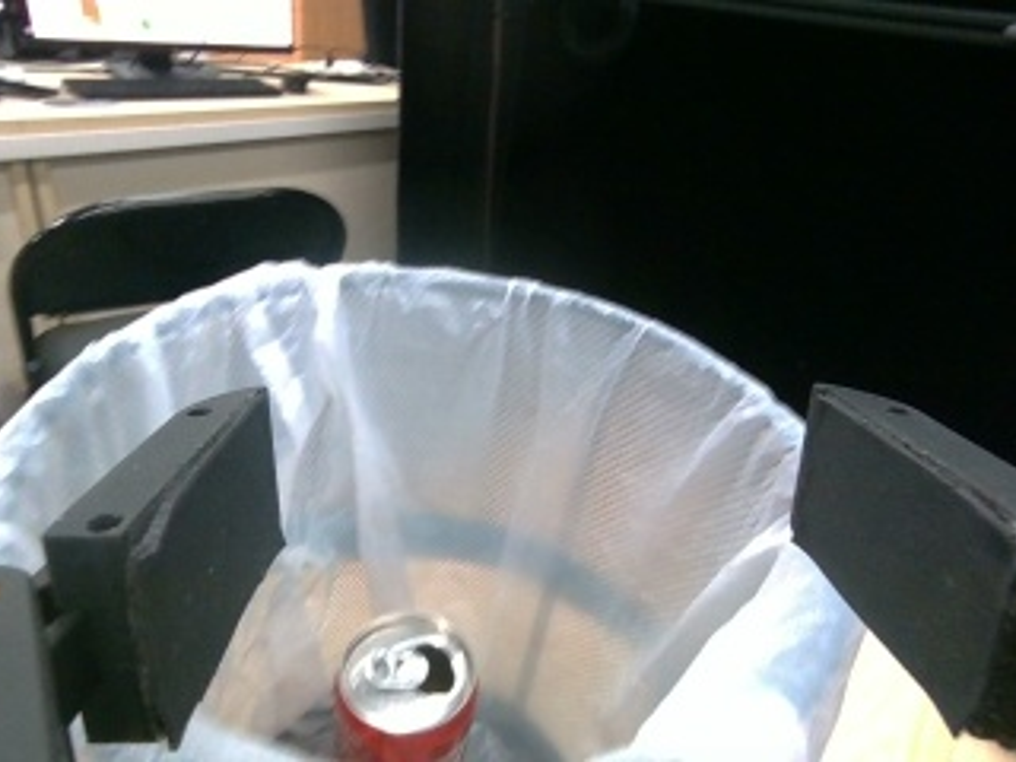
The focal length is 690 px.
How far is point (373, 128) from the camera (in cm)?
169.2
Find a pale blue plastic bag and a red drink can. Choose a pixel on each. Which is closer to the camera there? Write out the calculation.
Pale blue plastic bag: pixel (481, 417), depth: about 32.3 cm
Red drink can: pixel (411, 696), depth: about 26.7 cm
Comparison: 26.7 < 32.3
Answer: red drink can
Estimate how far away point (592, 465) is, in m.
0.310
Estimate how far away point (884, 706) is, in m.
0.452
